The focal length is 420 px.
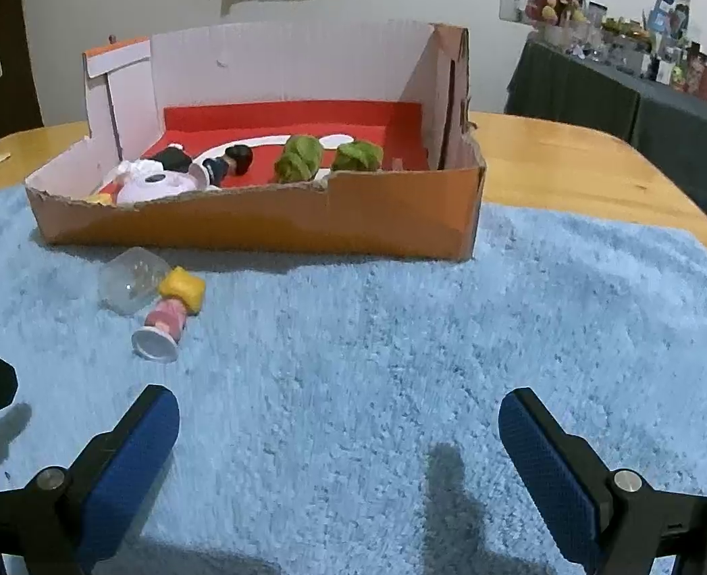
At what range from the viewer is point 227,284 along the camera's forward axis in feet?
0.66

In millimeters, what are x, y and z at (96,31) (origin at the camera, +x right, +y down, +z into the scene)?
(-826, -866, 957)

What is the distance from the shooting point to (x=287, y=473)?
0.428 ft

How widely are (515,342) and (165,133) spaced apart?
0.36 meters

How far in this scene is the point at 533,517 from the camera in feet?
0.39

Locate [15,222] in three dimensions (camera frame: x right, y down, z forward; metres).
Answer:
(-0.275, -0.058, 0.248)

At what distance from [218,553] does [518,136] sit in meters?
0.43

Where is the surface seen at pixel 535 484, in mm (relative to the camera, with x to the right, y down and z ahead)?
(47, 48, 87)

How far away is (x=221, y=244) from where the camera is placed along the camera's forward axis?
0.701ft

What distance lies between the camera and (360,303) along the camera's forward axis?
0.19 m

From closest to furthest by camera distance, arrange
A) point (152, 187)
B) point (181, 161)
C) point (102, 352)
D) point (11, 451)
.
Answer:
point (11, 451) → point (102, 352) → point (152, 187) → point (181, 161)

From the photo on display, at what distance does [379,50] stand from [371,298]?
23.7 cm

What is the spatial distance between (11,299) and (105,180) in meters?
0.15

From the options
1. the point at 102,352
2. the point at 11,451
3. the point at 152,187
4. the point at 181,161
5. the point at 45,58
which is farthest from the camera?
the point at 45,58

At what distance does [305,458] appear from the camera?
0.14 meters

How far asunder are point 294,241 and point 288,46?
0.21 m

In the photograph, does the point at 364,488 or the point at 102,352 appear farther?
the point at 102,352

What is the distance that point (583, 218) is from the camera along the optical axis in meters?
0.26

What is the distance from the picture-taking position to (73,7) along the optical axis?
886 millimetres

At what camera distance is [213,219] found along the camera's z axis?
19.6 centimetres

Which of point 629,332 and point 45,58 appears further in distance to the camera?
point 45,58

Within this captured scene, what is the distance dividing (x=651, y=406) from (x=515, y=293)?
9.3 cm

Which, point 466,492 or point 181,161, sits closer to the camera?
point 466,492
